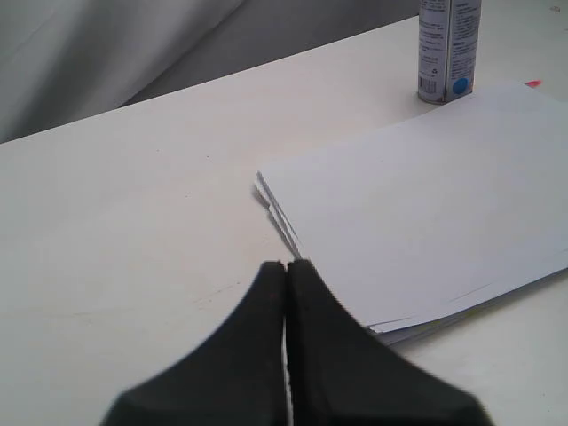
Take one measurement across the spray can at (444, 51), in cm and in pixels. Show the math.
Real size ≈ 6.0 cm
Edge pixels: (418, 51), (475, 52)
Size in the image = √((475 − 418)² + (52 − 51)²) = 57 px
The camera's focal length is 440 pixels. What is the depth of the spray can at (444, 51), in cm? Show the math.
Distance = focal length × real size ÷ size in the image = 440 × 6.0 ÷ 57 = 46.3 cm
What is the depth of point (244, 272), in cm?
34.7
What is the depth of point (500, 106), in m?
0.458
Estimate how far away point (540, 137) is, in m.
0.408
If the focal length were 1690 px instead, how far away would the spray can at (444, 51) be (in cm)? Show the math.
Distance = focal length × real size ÷ size in the image = 1690 × 6.0 ÷ 57 = 177.9 cm
